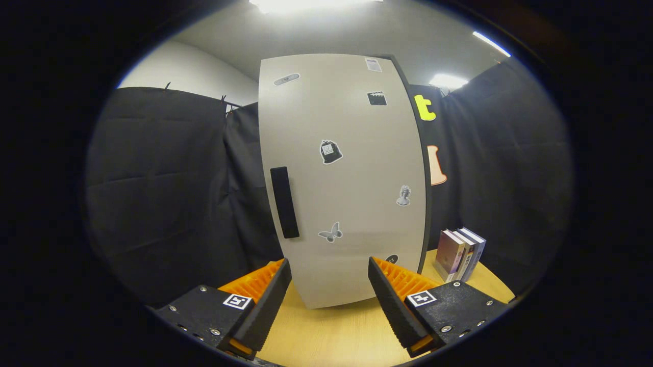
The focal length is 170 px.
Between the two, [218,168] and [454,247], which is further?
[218,168]

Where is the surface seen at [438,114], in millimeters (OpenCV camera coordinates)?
(776, -627, 902)

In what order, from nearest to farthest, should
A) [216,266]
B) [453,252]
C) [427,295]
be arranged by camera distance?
[427,295]
[453,252]
[216,266]

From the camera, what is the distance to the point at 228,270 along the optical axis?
2.647ft

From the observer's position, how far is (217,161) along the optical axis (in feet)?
3.02

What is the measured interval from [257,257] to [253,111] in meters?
1.22

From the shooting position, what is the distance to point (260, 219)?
38.95 inches

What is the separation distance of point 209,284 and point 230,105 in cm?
154.3

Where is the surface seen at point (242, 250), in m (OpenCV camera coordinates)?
(-0.603, 0.468, 0.948)

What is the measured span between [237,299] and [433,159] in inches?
46.06

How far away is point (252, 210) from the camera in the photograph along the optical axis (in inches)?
38.84

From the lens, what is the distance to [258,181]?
994 mm

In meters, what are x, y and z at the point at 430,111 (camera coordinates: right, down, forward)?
(0.703, -0.638, 0.911)

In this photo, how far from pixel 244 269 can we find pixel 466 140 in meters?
1.80

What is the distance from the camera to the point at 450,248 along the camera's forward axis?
465mm

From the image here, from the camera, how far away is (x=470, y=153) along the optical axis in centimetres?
78.9

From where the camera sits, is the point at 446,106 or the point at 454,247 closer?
the point at 454,247

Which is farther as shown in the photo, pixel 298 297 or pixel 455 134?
pixel 455 134

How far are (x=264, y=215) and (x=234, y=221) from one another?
22.7 cm

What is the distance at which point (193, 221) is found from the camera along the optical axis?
0.70 meters

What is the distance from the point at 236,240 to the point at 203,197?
1.273 ft

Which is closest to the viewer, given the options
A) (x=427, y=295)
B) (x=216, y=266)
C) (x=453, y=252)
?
(x=427, y=295)

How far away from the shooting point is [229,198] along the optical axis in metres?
0.97
